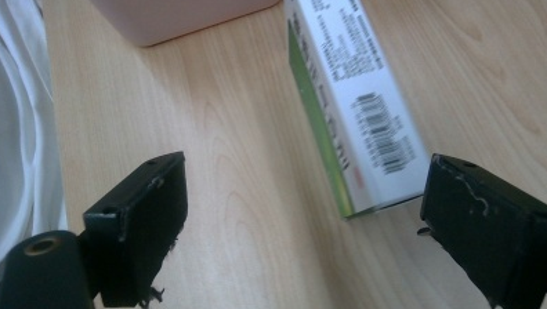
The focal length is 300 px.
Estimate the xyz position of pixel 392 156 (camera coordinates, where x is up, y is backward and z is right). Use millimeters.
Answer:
(-1, -127, 51)

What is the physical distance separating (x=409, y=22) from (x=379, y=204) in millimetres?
192

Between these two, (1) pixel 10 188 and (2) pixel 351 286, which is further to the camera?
(1) pixel 10 188

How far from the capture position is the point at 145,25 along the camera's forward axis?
0.765 feet

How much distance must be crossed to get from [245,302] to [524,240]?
0.583 ft

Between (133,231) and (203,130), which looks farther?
(203,130)

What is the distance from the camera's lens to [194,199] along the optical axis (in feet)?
0.729

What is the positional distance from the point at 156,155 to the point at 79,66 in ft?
0.370

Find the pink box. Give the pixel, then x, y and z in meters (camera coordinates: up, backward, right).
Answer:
[183, 11], at (0.111, -0.232, -0.070)

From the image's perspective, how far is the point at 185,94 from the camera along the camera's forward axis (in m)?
0.245

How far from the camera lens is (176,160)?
88mm

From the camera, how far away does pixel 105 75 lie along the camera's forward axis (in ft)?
0.838

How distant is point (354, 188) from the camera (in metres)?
0.145

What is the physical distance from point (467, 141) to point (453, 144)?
0.010m

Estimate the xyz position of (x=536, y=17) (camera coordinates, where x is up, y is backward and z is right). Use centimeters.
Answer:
(11.1, -24.1, 21.2)

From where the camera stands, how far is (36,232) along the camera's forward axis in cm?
25.7

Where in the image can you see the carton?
[355, 94]

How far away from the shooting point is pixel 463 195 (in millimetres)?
76
